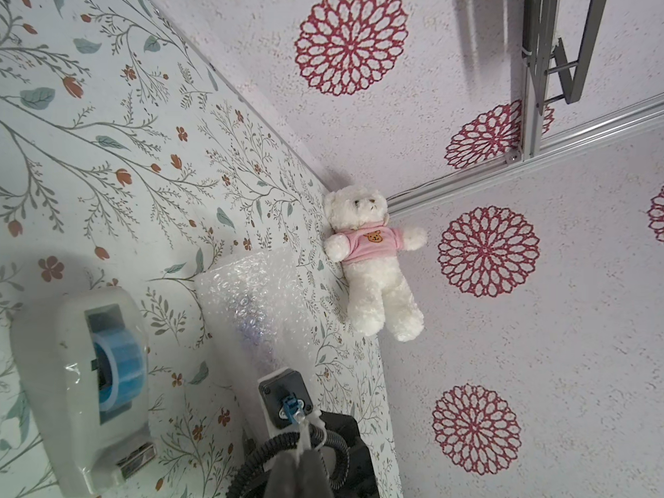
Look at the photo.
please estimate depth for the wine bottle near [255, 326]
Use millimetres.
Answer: Close to 347 millimetres.
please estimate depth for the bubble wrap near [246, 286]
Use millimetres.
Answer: Close to 353 millimetres.
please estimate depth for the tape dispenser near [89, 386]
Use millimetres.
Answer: Close to 191 millimetres.
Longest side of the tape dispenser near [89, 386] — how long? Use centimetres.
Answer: My estimate is 10 centimetres.
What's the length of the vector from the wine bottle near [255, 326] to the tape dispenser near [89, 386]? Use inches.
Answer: It's about 7 inches.
